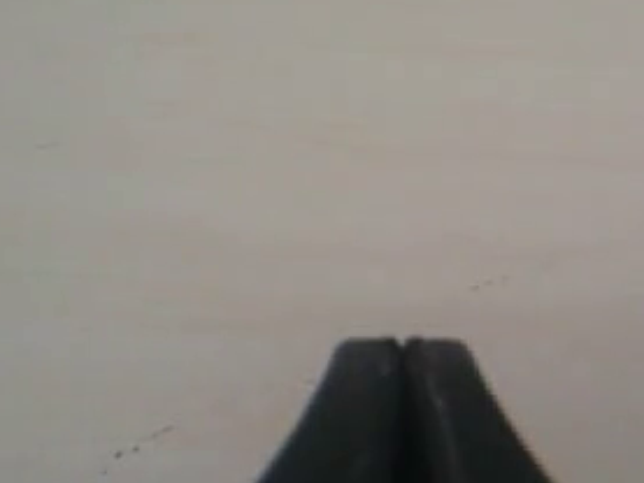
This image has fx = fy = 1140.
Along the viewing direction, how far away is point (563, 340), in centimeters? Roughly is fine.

36 centimeters

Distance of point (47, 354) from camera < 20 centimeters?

No

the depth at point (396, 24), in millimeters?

503 millimeters

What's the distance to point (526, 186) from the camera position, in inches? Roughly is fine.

16 inches

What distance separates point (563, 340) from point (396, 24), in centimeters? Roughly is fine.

20 centimeters

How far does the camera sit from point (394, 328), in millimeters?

364 millimeters

